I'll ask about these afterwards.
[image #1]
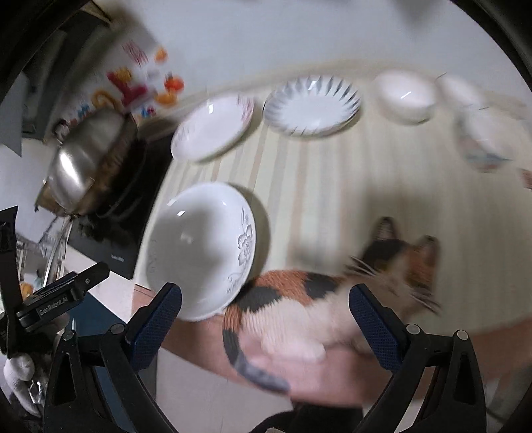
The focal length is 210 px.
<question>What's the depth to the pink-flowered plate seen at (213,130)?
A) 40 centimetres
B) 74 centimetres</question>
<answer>A</answer>
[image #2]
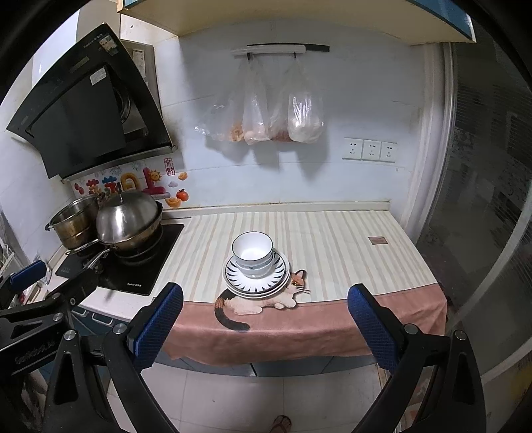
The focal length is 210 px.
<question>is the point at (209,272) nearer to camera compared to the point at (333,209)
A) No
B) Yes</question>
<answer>B</answer>
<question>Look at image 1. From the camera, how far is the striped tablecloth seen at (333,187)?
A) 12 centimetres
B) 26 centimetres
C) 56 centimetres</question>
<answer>B</answer>
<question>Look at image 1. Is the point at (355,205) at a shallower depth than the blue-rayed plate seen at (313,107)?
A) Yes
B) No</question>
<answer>A</answer>
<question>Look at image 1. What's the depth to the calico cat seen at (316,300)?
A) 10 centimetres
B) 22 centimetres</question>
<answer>B</answer>
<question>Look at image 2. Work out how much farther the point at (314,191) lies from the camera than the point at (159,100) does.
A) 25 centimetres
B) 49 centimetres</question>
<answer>A</answer>
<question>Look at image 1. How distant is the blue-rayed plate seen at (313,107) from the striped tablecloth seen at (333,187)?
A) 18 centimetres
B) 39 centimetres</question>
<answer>A</answer>
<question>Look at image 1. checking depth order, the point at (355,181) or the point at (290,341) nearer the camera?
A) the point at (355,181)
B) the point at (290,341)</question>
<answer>B</answer>
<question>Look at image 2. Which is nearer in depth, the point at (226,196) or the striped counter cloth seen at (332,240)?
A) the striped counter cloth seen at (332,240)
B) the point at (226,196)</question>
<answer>A</answer>
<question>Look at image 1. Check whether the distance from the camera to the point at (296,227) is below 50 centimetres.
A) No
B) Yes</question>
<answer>B</answer>
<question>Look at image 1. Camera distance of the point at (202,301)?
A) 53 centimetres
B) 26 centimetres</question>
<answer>B</answer>
